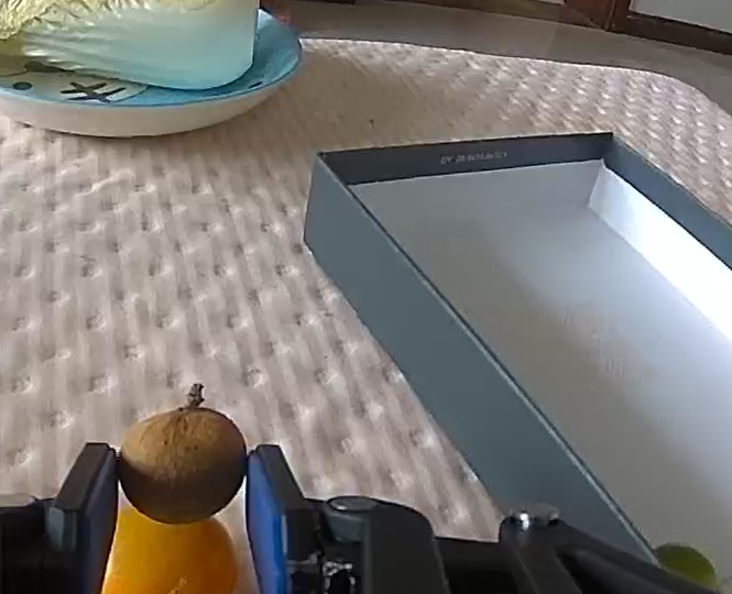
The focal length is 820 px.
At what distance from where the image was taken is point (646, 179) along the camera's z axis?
15.01 inches

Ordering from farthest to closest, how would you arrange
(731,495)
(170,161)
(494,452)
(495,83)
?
1. (495,83)
2. (170,161)
3. (731,495)
4. (494,452)

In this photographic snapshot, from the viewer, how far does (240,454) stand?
5.95 inches

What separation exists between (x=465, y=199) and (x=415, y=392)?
4.57 inches

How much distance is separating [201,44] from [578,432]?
0.836 feet

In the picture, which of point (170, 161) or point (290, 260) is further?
point (170, 161)

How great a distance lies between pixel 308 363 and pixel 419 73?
302 millimetres

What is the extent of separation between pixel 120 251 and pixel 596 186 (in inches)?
9.38

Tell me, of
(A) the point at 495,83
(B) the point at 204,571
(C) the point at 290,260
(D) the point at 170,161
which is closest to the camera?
(B) the point at 204,571

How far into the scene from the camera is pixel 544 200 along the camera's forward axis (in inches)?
15.36

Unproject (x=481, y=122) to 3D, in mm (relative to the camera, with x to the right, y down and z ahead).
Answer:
(71, -102, 481)

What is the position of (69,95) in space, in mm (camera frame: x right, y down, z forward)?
(-150, -105, 396)

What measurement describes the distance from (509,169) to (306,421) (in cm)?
17.1

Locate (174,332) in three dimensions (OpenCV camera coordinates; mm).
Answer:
(-65, 12, 275)

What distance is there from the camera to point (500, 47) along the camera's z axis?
224.2 cm

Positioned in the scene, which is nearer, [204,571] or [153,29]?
[204,571]

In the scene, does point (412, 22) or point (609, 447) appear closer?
point (609, 447)

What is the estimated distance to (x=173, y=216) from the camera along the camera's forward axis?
33.4 centimetres

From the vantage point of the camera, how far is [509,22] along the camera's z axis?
2468 millimetres

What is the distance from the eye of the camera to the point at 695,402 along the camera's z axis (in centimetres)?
30.6

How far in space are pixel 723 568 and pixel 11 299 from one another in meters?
0.260

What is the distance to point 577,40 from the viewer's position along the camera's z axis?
2.476 m

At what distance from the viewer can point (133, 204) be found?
334mm
